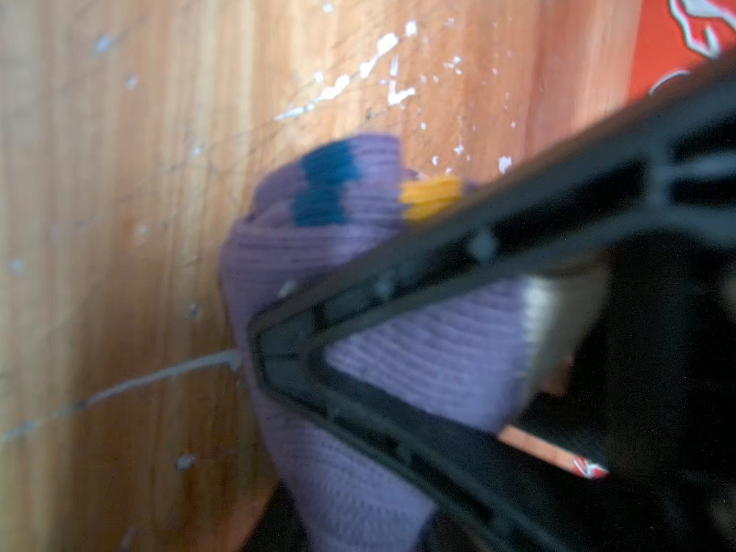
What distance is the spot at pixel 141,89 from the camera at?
Estimated at 5.8 cm.
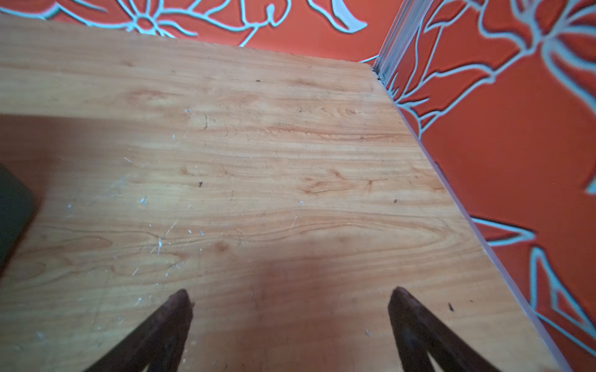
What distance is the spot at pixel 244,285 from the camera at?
Estimated at 15.6 cm.
